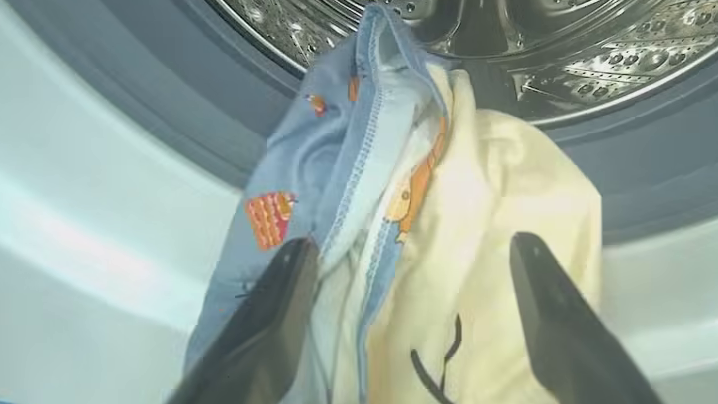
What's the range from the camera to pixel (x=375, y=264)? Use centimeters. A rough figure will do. The camera is 15 cm from pixel (x=375, y=264).
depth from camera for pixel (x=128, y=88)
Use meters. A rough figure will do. About 0.16 m from the camera.
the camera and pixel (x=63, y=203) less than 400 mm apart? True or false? true
